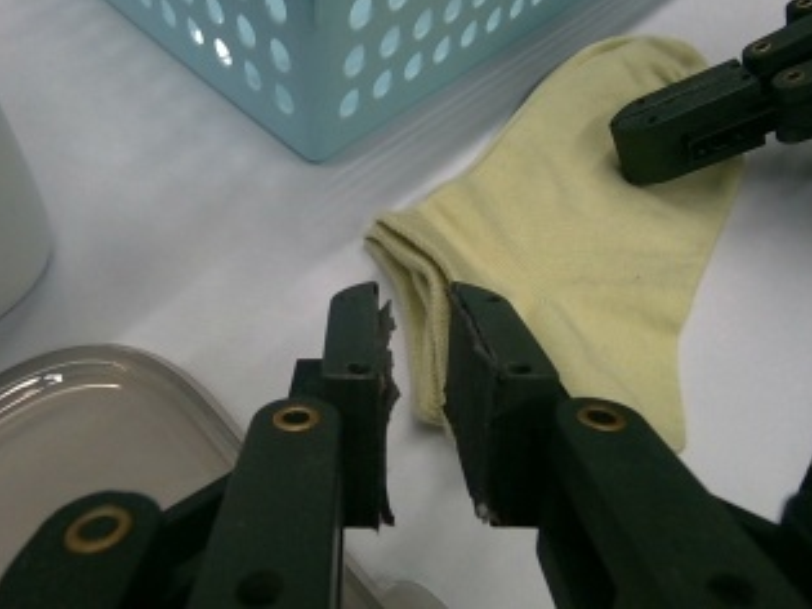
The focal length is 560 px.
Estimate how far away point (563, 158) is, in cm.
18.9
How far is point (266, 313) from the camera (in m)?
0.16
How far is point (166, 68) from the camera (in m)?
0.21
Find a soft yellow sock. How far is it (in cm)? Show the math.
Location: (586, 243)
Endpoints: (390, 213), (711, 247)
Span in the image = √((711 − 390)² + (247 − 213)²) = 323 px
Actual span ≈ 10.4 cm
Depth = focal length × actual span ÷ span in the image = 560 × 10.4 ÷ 323 = 18.0 cm
